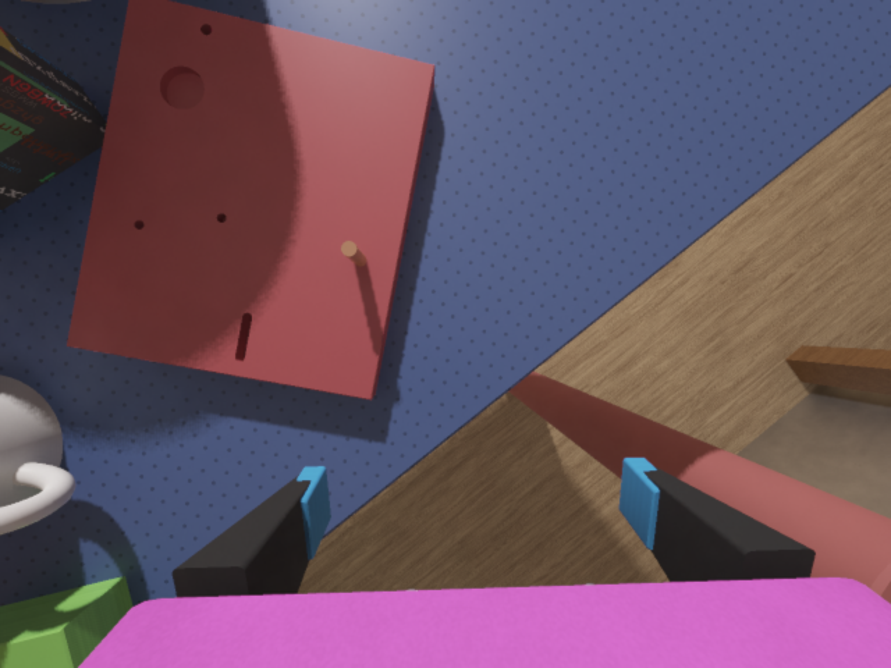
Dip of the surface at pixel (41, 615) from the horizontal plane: 90 deg
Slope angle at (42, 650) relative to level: 0 deg
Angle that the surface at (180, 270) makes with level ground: 0 deg
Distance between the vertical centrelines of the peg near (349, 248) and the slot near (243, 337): 0.07 meters
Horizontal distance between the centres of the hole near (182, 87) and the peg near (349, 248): 0.12 meters
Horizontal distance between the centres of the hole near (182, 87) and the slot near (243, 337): 0.12 meters
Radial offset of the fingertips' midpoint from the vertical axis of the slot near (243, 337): 0.12 meters
